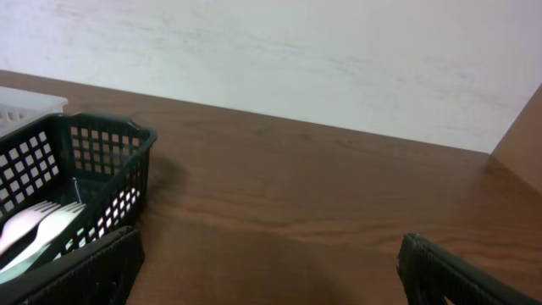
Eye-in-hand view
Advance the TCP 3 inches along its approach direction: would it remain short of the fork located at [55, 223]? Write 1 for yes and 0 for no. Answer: 1
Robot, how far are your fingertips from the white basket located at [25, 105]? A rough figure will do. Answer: 15 inches.
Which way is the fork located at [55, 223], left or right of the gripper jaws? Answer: Left.
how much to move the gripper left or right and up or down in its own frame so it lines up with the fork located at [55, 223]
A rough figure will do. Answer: Left by 8 inches; down by 4 inches.
